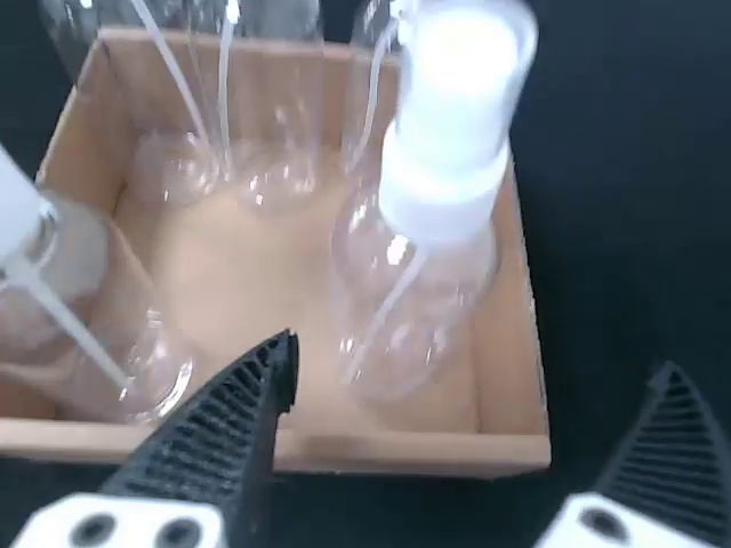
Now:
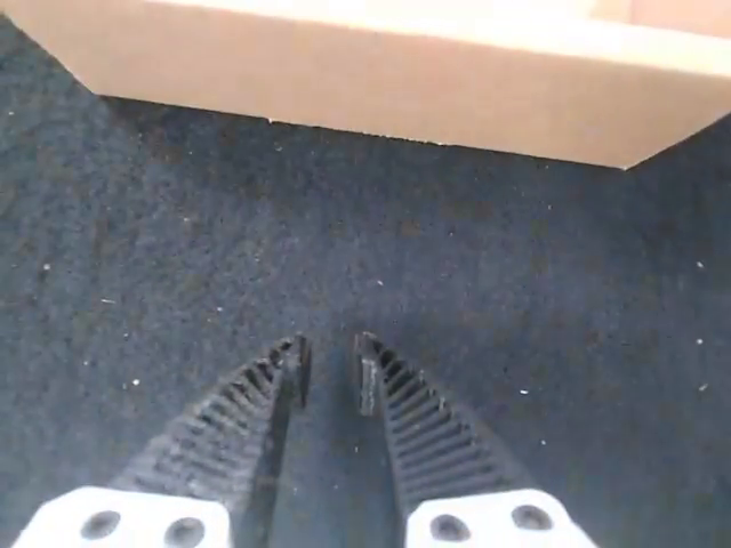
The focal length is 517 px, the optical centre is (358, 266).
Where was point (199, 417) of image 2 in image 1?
on the gripper
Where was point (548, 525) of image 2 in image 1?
on the gripper
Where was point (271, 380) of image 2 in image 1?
on the gripper
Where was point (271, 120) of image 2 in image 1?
hidden
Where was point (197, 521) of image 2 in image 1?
on the gripper
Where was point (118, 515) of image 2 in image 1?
on the gripper
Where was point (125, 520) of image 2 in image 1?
on the gripper
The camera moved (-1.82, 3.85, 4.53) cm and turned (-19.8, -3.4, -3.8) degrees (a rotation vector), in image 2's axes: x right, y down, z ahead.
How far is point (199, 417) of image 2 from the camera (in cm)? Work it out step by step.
In image 1: it moves with the camera, so can't triangulate
Depth ~ 9.8 cm
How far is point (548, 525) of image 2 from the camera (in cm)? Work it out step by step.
In image 1: it moves with the camera, so can't triangulate
Depth ~ 7.5 cm
